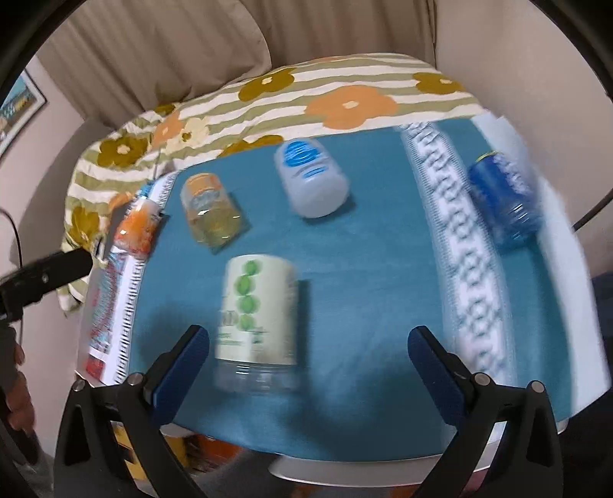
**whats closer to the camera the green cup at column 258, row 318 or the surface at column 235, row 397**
green cup at column 258, row 318

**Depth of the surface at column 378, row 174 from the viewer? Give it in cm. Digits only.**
26.0

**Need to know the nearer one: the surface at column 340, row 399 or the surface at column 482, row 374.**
surface at column 482, row 374

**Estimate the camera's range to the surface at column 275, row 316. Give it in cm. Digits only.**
16.6

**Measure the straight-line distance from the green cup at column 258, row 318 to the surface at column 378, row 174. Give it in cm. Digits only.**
21.3

